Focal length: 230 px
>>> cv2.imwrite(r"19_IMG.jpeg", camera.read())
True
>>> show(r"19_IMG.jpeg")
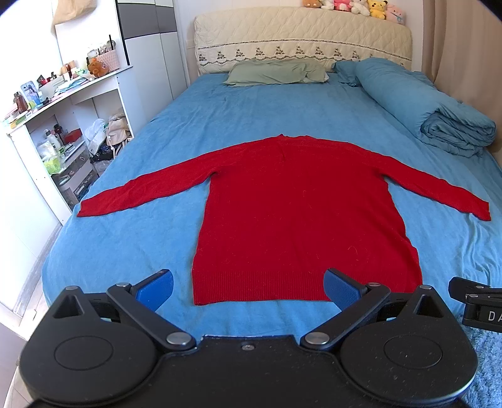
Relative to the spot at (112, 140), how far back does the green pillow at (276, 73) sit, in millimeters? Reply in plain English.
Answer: Relative to the spot at (112, 140), the green pillow at (276, 73) is further back by 168 millimetres.
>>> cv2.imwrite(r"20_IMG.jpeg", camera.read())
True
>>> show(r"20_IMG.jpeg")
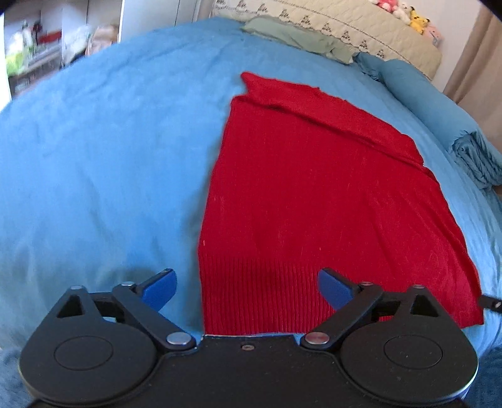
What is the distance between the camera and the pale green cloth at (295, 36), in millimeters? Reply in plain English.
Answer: The estimated depth of the pale green cloth at (295, 36) from the camera is 969 millimetres.
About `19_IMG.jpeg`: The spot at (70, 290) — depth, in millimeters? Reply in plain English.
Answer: The spot at (70, 290) lies at roughly 75 millimetres from the camera.
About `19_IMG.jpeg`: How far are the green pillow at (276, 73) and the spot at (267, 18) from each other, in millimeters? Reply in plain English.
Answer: The Euclidean distance from the green pillow at (276, 73) to the spot at (267, 18) measures 600 millimetres.
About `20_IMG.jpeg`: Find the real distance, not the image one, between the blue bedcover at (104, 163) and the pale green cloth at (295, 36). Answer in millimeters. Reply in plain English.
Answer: The actual distance between the blue bedcover at (104, 163) and the pale green cloth at (295, 36) is close to 1274 millimetres.
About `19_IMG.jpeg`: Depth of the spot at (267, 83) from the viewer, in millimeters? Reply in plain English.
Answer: The camera is separated from the spot at (267, 83) by 1262 millimetres.
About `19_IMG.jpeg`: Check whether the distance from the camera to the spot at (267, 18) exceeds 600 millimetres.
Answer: yes
